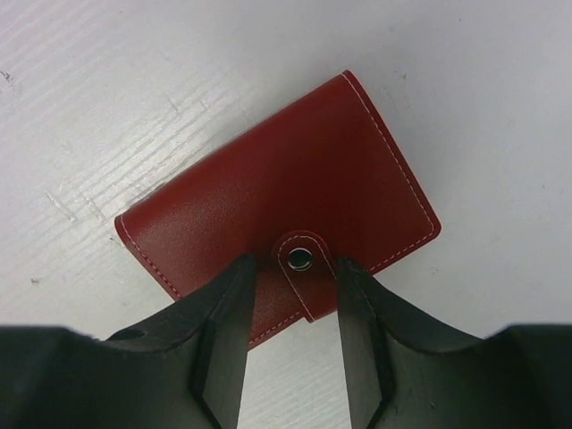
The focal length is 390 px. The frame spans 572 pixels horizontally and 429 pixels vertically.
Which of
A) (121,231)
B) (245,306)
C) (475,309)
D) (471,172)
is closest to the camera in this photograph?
(245,306)

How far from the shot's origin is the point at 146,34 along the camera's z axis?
0.459 ft

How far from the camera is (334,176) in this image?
13.7cm

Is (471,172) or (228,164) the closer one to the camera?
(228,164)

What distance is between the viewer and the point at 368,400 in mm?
80

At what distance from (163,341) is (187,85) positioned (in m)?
0.107

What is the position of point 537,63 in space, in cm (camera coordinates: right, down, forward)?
(10.1, -6.1, 15.1)

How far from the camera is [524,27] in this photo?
146 mm

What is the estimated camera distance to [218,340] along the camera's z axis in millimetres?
81

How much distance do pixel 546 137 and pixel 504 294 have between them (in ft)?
0.247

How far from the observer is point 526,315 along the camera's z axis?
18.6 centimetres

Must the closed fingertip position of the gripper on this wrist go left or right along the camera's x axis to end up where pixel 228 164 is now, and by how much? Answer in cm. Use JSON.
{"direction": "left", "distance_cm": 2.3}

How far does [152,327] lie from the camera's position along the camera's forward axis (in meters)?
0.078

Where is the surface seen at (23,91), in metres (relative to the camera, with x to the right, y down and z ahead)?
(-0.095, -0.045, 0.143)

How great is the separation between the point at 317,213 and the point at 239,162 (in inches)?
1.30

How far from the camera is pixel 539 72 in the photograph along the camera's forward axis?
0.152 metres

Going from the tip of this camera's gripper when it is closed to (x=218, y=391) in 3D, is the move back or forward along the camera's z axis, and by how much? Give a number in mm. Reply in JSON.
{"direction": "back", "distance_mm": 67}

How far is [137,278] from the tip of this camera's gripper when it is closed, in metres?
0.070

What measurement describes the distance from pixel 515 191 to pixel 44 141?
0.194m

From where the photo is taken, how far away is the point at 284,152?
0.135m

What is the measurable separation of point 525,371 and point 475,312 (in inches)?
6.79

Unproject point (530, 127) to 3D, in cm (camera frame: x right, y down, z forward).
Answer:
(10.3, -3.7, 15.8)

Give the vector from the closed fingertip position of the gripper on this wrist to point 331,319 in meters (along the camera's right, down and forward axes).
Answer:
(0.018, 0.031, 0.031)

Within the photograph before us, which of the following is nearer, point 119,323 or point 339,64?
point 339,64

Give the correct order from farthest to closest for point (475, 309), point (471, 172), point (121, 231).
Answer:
point (475, 309) > point (471, 172) > point (121, 231)

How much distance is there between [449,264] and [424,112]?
7.1 centimetres

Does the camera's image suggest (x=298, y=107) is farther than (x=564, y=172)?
No
